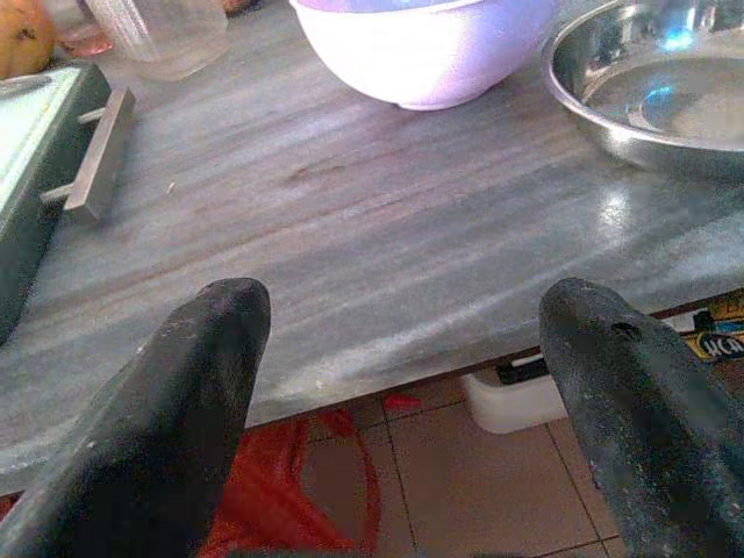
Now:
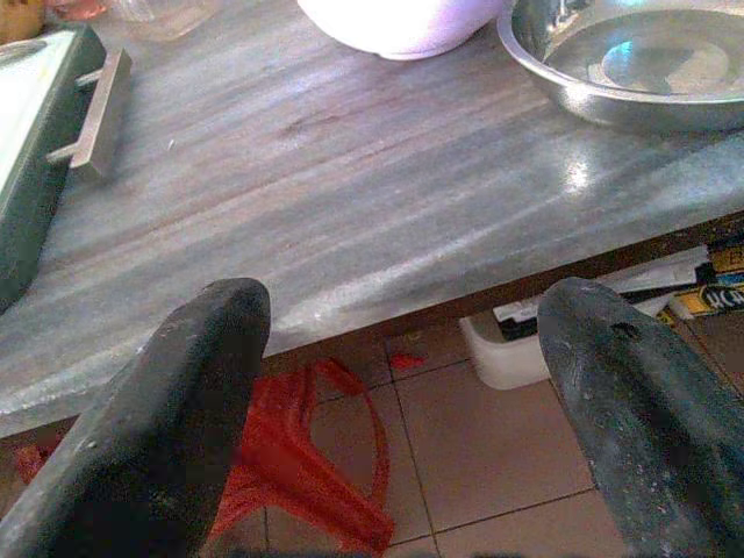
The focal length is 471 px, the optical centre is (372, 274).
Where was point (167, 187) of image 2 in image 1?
[164, 233]
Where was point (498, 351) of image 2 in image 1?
[495, 395]
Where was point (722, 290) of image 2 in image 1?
[720, 337]
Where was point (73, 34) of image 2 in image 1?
[78, 71]
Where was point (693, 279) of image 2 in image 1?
[691, 326]
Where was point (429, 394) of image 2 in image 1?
[423, 436]
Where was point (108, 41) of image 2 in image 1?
[113, 79]
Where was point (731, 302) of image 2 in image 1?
[729, 351]
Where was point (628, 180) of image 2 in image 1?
[646, 248]
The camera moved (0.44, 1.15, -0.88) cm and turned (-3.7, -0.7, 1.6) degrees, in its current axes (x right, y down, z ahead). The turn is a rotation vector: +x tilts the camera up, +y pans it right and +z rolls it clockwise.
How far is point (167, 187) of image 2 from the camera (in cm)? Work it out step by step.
In image 1: (164, 233)
Lens distortion: small
Without the rotation = (164, 233) rotated by (3.7, 0.7, -1.6) degrees = (168, 208)
Shift in y = 208 - 187 = 21 px
Pixels from centre = 208 - 274 = -66 px
Depth = (focal length × move down - pixels from centre × move ahead) / shift = (471 × 1.15 - (-66) × (-0.88)) / 21 = (541.65 - 58.08) / 21 = 483.57 / 21 = 23.0 cm
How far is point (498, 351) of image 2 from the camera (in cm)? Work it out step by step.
In image 1: (495, 395)
Lens distortion: small
Without the rotation = (495, 395) rotated by (3.7, 0.7, -1.6) degrees = (502, 360)
Shift in y = 360 - 351 = 9 px, too small to triangulate
Estimated depth ≈ 70.6 cm
